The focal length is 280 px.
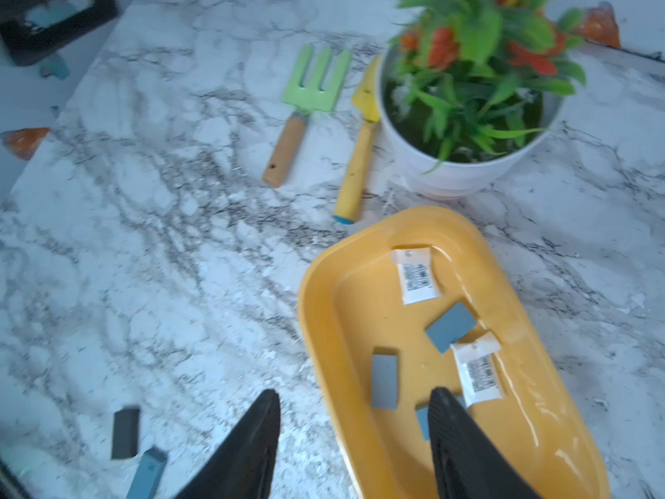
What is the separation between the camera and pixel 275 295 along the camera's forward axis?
0.317 m

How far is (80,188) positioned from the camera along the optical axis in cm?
41.3

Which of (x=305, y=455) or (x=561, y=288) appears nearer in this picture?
(x=561, y=288)

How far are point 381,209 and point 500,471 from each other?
0.261 metres

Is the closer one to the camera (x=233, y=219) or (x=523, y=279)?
(x=523, y=279)

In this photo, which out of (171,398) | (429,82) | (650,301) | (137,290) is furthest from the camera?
(137,290)

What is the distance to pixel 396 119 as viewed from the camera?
8.31 inches

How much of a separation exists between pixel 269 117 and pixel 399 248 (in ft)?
0.757

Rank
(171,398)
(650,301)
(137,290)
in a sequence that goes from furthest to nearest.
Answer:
(137,290), (171,398), (650,301)

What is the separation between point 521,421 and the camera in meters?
0.240

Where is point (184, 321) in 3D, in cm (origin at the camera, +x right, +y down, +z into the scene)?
(-17.3, 7.8, 33.8)

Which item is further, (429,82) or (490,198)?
(490,198)

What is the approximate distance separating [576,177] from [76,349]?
0.598 meters

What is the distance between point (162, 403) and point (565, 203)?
472 mm

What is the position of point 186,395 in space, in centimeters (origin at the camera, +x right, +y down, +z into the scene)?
(-16.1, 15.1, 32.1)

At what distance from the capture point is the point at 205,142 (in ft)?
1.246

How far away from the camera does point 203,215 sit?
0.359 meters

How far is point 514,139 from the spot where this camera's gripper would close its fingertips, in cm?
17.3

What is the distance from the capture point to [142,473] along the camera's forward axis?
1.002ft

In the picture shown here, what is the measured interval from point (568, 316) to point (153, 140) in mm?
529

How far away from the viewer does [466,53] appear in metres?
0.157

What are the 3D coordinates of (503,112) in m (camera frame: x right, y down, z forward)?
(0.105, -0.078, 0.166)

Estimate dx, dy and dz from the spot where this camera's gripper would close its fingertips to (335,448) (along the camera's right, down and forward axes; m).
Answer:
(-0.002, 0.131, 0.179)

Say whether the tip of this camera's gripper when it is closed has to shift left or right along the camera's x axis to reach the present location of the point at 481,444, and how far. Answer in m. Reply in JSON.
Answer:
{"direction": "right", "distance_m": 0.032}

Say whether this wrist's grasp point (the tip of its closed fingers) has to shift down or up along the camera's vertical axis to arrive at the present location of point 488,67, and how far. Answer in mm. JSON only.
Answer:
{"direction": "up", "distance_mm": 148}

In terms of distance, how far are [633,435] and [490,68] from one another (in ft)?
0.980

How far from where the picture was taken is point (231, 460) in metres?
0.067
